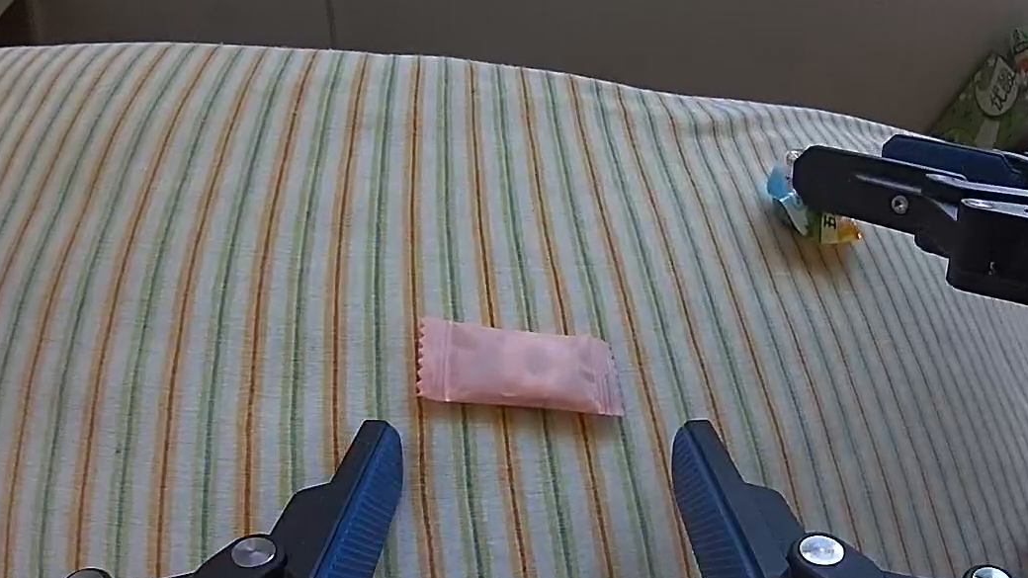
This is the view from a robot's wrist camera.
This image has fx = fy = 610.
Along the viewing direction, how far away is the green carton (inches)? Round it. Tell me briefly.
Around 26 inches.
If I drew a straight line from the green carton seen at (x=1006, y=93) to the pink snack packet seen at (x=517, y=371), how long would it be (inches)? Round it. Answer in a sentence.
That's roughly 35 inches.
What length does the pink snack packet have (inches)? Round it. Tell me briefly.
Around 2 inches long.
